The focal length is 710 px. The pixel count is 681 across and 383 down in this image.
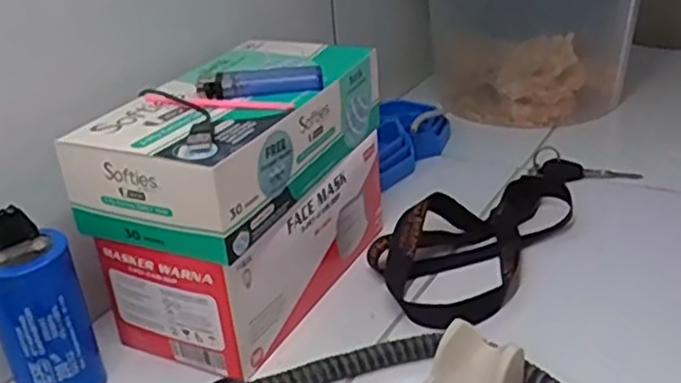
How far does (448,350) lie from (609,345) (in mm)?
221

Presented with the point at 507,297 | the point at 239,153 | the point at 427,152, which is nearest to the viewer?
the point at 239,153

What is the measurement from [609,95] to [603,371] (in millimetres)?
346

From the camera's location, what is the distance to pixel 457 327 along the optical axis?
41.4 centimetres

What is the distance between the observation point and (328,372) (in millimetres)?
422

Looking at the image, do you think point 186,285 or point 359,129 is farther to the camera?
point 359,129

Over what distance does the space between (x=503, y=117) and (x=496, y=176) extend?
0.06 m

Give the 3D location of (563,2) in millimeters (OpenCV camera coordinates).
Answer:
(249, -211, 795)

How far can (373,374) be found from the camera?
0.43 m

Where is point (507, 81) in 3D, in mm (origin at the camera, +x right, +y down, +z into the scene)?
(176, -115, 747)

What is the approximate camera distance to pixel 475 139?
2.510 ft

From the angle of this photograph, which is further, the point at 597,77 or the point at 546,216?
the point at 597,77

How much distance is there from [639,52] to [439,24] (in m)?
0.29

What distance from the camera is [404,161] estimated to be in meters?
0.67

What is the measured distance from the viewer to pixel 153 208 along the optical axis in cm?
39.0

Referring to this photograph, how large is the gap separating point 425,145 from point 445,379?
1.073ft

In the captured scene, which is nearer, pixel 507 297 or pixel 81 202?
pixel 81 202

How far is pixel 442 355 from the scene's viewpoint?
1.345 ft

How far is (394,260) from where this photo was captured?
19.86 inches

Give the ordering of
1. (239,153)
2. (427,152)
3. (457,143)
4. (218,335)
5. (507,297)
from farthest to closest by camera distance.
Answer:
(457,143), (427,152), (507,297), (218,335), (239,153)

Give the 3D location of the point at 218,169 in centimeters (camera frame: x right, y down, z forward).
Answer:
(-6.3, -1.1, 36.6)

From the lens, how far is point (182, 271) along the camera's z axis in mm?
407

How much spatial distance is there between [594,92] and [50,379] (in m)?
0.62
